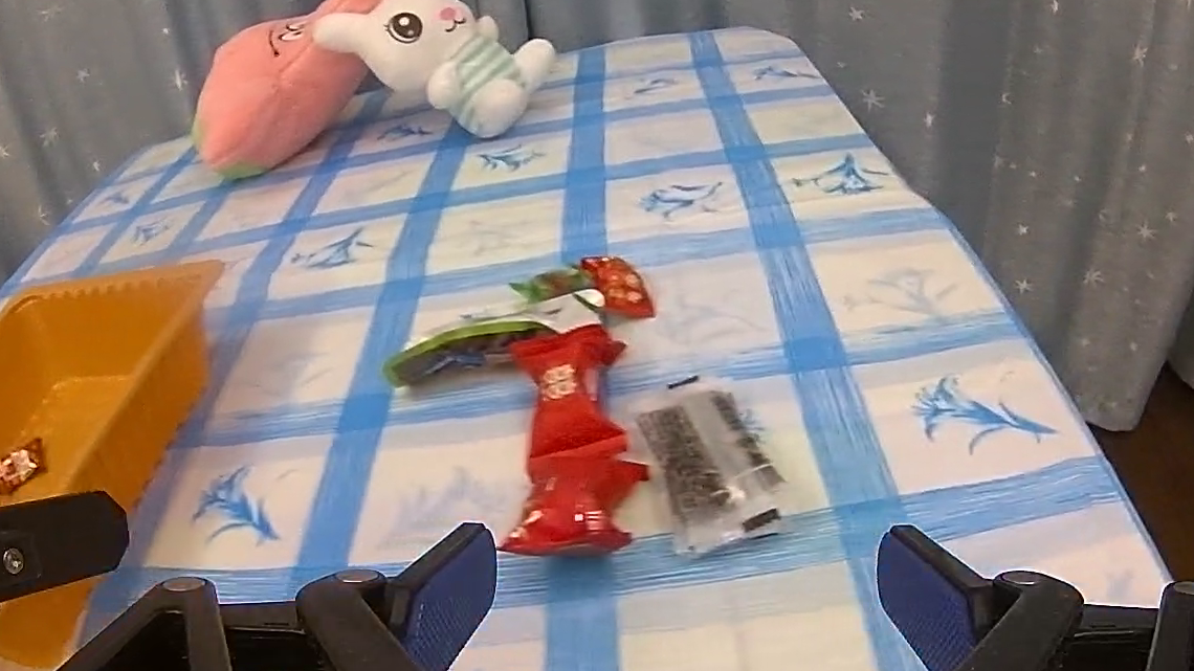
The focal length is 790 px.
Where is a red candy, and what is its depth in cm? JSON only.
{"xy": [570, 507], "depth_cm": 28.2}
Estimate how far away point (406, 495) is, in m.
0.34
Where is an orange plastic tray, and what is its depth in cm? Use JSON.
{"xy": [87, 365], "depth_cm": 42.2}
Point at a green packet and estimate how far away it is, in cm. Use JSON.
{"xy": [477, 341], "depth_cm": 38.0}
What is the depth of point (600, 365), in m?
0.37
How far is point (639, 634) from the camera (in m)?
0.27
